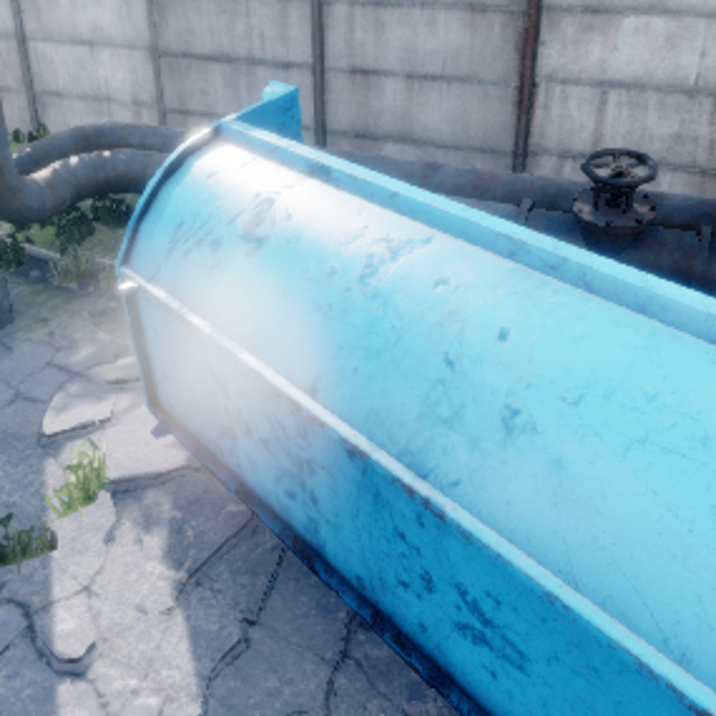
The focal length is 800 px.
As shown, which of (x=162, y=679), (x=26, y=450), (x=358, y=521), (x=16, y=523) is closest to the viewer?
(x=358, y=521)

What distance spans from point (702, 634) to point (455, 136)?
878 centimetres

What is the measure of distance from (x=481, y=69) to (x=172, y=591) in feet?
25.0

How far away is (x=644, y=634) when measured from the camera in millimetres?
3336

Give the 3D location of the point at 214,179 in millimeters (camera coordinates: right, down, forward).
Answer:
(-1034, -1285, 5529)

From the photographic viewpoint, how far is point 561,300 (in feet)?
13.4

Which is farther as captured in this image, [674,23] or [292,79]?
[292,79]

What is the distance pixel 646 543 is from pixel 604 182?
4.82 metres

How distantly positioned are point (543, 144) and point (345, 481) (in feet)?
24.5

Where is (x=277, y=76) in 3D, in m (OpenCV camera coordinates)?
(-1.21, -4.21, 11.44)

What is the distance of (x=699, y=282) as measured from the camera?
25.5 feet

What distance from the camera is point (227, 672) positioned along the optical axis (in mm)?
5381

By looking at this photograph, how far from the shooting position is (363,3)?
34.0 ft

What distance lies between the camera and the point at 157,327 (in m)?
5.79

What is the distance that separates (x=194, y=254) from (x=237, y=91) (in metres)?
7.48

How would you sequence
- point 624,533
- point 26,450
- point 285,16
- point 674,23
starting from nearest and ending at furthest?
1. point 624,533
2. point 26,450
3. point 674,23
4. point 285,16

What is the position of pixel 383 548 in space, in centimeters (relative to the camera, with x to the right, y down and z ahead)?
(10, 99, 461)

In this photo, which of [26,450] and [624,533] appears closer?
[624,533]

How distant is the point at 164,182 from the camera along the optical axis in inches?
225

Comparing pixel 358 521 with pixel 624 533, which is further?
pixel 358 521

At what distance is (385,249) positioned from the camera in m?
4.58

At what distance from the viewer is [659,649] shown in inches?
130

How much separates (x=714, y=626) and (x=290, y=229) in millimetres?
2955
